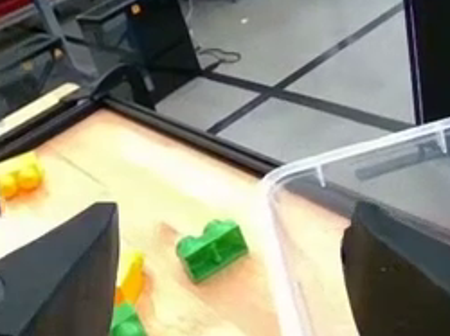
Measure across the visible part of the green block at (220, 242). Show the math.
Actual size ≈ 6.3 cm
Endpoints: (184, 264), (240, 231)
Size in pixels = √((240 − 184)² + (264 − 231)²) = 65 px
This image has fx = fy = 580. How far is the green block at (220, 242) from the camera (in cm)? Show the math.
Depth = focal length × actual size ÷ size in pixels = 580 × 6.3 ÷ 65 = 56.2 cm
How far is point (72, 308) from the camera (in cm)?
7.4
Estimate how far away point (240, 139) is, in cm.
247.8
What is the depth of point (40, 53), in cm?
267.7
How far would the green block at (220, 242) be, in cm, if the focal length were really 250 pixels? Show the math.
Depth = focal length × actual size ÷ size in pixels = 250 × 6.3 ÷ 65 = 24.2 cm
